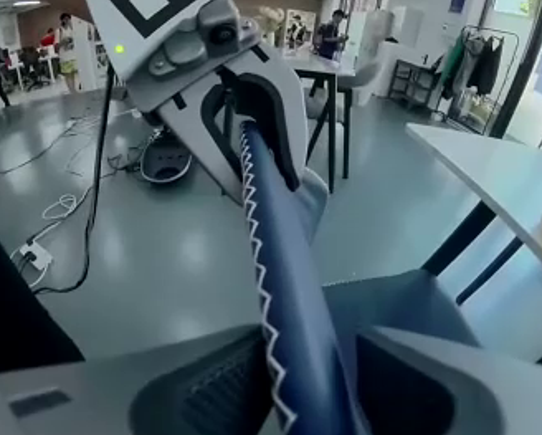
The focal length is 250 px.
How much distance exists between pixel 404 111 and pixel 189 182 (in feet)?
11.18

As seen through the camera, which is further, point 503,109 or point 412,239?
point 503,109

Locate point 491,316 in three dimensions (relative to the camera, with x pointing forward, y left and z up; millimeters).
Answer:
(873, -1041, -508)

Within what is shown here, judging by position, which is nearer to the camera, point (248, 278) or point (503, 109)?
point (248, 278)

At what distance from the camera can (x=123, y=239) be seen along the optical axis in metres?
1.21

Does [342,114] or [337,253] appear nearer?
[337,253]

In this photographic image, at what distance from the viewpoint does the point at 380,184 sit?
1658mm

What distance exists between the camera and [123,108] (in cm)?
265.2

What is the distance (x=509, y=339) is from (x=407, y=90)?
4.13m

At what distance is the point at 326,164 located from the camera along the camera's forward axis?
1.79 metres

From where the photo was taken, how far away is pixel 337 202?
4.869 ft

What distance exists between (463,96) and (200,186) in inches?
152.64

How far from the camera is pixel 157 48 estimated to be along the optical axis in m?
0.15

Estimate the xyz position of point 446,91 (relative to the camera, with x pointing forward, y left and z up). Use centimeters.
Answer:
(281.2, -251.4, 187.3)

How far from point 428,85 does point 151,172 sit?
4010 mm

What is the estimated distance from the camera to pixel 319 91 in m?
1.68

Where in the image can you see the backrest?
(288, 315)

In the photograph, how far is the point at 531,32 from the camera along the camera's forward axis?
1.51 meters
